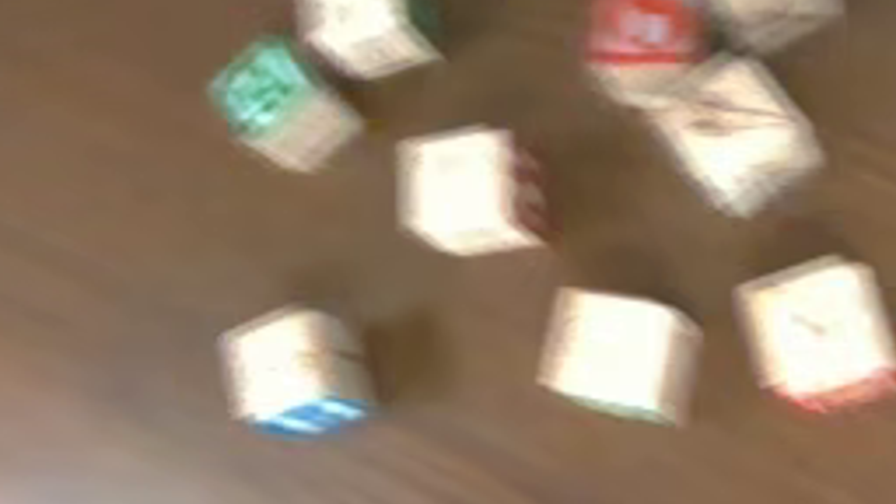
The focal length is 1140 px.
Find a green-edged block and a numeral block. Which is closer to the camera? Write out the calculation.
Green-edged block: pixel (264, 82), depth: about 39.3 cm
Numeral block: pixel (817, 323), depth: about 30.7 cm
Compare the depths: 30.7 < 39.3
Closer: numeral block
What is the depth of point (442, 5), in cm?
41.3
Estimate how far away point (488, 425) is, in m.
0.368
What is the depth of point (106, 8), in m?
0.472
